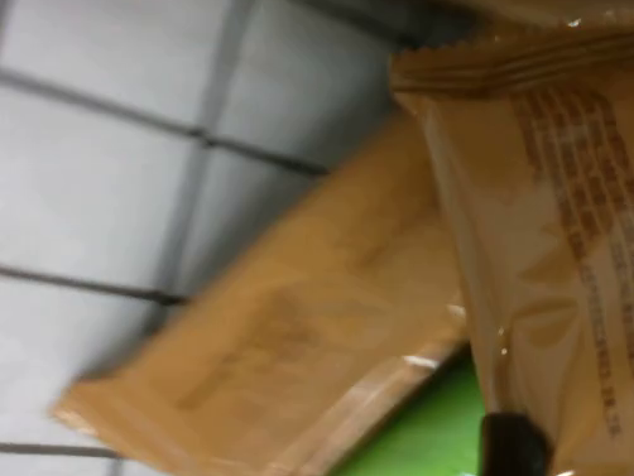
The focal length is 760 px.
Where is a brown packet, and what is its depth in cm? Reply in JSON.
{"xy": [268, 381], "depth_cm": 19.5}
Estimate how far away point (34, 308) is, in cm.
19.2
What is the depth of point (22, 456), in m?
0.196
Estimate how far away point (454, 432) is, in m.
0.212
